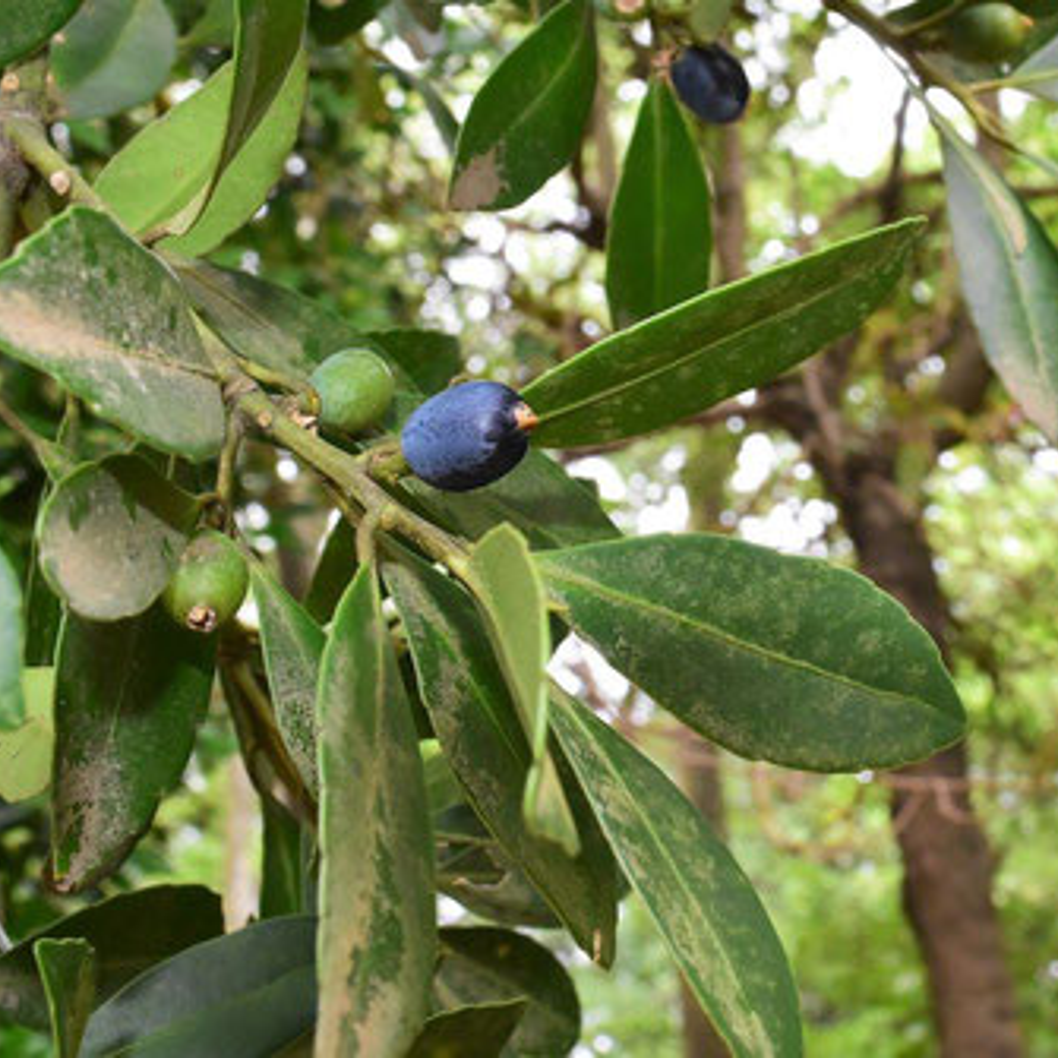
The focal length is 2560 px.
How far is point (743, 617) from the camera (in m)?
0.34
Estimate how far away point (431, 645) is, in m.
0.34
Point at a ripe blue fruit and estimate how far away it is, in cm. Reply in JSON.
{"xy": [465, 437], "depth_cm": 32.9}
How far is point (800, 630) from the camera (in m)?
0.34
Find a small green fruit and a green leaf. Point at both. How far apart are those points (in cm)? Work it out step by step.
Small green fruit: pixel (206, 582), depth ≈ 33.5 cm
Green leaf: pixel (762, 649), depth ≈ 34.7 cm
Offset across the image ≈ 7.4 cm
Depth offset = 34.7 - 33.5 = 1.2 cm
Total distance = sqrt(offset across the image^2 + depth offset^2) = sqrt(7.4^2 + 1.2^2) = 7.5 cm
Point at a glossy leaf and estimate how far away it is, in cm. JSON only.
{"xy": [497, 750], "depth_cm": 34.5}
